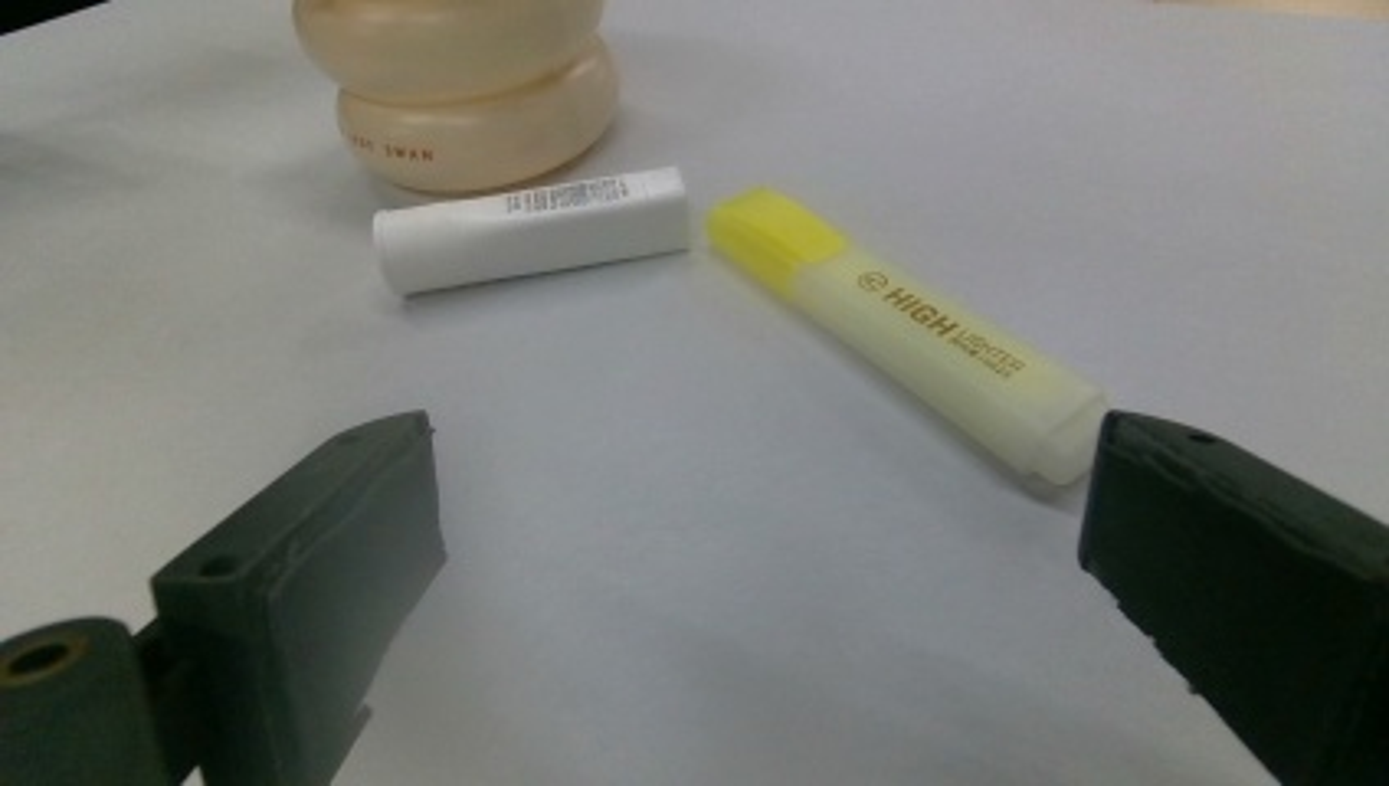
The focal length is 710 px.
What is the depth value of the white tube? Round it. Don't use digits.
twenty centimetres
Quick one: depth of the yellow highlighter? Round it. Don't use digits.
sixteen centimetres
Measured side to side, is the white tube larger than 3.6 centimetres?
no
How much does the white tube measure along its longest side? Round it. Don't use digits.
nine centimetres
